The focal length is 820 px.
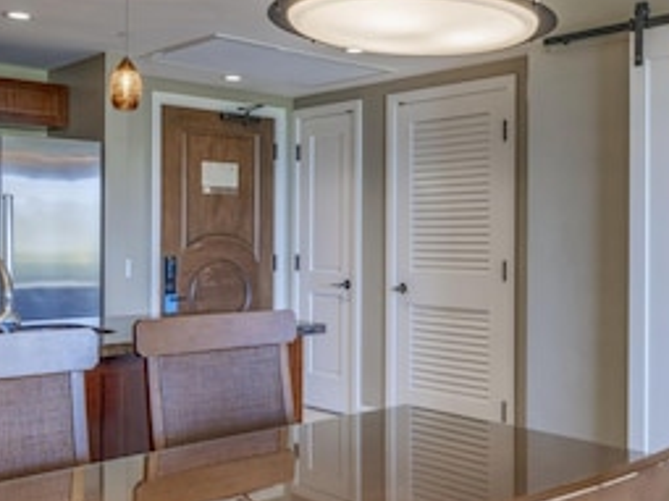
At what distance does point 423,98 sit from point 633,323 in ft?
6.27

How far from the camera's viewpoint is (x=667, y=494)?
0.79m

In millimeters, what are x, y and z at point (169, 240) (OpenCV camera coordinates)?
(-998, -69, 5179)

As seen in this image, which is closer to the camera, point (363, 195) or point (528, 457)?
point (528, 457)

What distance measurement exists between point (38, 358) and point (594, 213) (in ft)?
8.78

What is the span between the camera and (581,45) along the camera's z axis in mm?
3794

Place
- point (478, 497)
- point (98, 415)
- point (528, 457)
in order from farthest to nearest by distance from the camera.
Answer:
point (98, 415) > point (528, 457) > point (478, 497)

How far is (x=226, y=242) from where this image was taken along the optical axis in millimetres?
5464

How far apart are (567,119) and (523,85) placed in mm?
408

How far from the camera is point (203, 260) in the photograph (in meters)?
5.34

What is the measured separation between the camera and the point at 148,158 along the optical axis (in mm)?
5102

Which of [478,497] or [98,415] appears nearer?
[478,497]

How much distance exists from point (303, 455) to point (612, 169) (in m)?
2.35

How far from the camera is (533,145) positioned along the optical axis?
4.04 metres

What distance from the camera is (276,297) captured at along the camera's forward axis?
578 centimetres

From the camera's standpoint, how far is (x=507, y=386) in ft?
14.1

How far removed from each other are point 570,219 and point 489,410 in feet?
3.85

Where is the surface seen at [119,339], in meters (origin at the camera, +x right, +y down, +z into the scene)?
(-0.68, 0.28, 2.72)

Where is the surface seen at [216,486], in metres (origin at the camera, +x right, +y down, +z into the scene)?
(-0.24, 0.49, 1.76)

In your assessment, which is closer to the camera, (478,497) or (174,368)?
(478,497)

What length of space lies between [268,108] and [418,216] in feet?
4.85

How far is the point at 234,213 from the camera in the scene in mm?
5522

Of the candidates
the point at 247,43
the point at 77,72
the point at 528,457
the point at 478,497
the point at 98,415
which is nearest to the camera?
the point at 478,497
